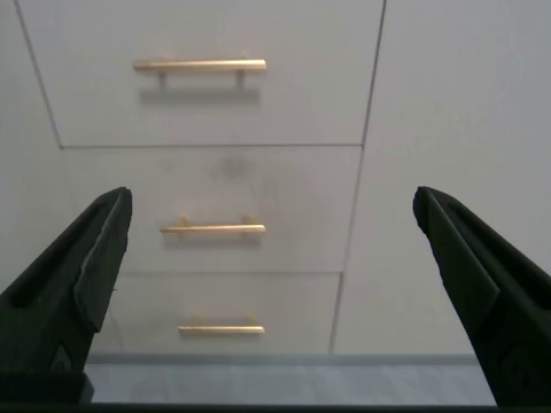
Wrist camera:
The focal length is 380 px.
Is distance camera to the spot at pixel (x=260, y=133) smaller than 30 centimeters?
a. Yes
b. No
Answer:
b
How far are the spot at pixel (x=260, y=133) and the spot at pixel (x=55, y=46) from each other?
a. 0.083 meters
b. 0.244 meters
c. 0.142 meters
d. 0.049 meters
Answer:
b
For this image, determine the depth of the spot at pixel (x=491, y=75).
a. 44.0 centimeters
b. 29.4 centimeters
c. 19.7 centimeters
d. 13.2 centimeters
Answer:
a
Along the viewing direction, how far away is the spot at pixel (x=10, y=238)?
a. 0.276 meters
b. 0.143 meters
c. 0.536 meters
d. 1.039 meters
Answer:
c
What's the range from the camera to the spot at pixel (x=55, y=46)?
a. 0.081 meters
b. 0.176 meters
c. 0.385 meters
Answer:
c
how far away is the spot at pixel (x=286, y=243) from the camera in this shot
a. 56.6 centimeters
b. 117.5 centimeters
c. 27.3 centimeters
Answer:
a
